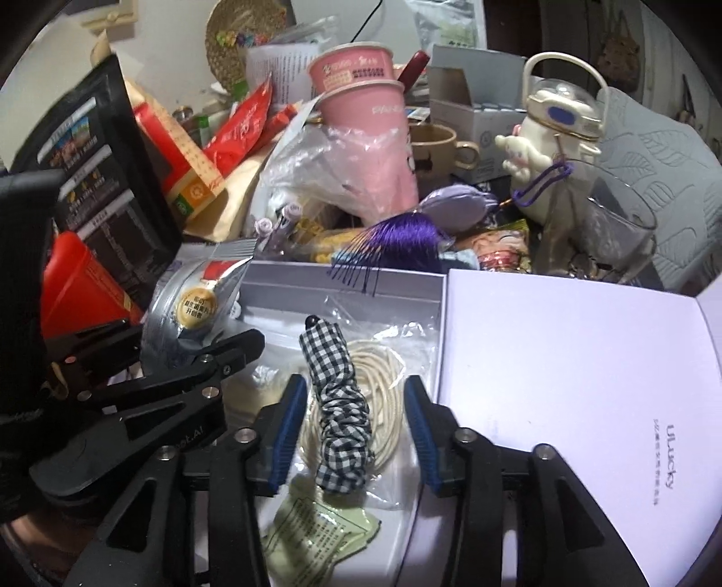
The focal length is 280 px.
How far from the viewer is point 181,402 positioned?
0.266 feet

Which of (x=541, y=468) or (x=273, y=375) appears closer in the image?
(x=541, y=468)

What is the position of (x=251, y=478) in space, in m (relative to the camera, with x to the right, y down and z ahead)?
(-0.028, 0.046, 0.061)

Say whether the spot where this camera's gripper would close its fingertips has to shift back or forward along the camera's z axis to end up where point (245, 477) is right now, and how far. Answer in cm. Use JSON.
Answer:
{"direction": "back", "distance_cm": 6.8}

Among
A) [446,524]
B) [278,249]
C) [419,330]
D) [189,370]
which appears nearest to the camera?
[446,524]

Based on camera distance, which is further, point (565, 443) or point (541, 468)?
point (565, 443)

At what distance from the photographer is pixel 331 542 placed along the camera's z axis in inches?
4.40

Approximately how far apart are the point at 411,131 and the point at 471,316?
0.906ft

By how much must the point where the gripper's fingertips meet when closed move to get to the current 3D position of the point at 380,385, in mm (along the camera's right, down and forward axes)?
(13, 7, 24)

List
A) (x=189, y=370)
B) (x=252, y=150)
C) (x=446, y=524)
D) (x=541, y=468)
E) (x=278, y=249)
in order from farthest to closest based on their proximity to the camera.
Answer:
(x=252, y=150) > (x=278, y=249) > (x=189, y=370) > (x=446, y=524) > (x=541, y=468)

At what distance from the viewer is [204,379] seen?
0.336 ft

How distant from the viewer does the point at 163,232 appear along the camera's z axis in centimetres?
20.9

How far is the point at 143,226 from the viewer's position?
7.54 inches

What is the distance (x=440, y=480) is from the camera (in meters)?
0.063

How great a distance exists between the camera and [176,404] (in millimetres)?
80

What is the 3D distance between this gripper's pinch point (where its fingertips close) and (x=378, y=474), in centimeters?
5.7

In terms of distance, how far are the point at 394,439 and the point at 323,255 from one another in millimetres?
129

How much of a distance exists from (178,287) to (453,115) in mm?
340

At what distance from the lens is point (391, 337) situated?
0.173m

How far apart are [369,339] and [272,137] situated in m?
0.220

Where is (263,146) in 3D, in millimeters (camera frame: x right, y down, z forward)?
(-94, -165, 239)

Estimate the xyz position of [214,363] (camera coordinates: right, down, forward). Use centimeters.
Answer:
(-6.3, 2.4, 11.1)

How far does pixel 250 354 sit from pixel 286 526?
0.106 meters

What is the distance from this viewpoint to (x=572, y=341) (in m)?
0.107

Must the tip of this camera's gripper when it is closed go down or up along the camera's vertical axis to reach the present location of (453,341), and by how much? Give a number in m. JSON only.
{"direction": "up", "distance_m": 0.021}

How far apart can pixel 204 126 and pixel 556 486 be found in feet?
1.903
